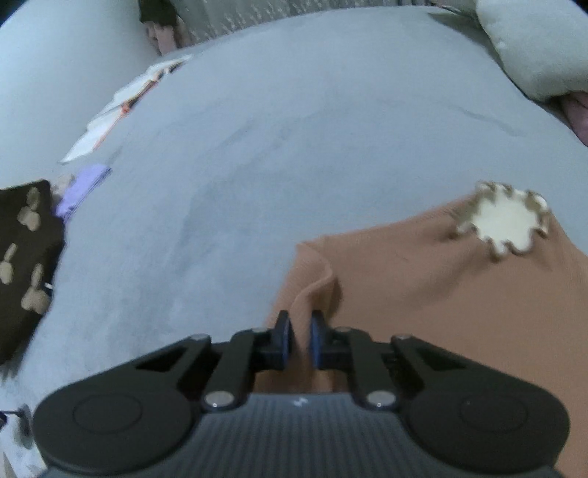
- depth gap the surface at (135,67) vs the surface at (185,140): 1050 mm
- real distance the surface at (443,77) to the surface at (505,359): 393 mm
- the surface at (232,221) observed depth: 248 mm
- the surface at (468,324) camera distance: 142 mm
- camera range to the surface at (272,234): 227 mm
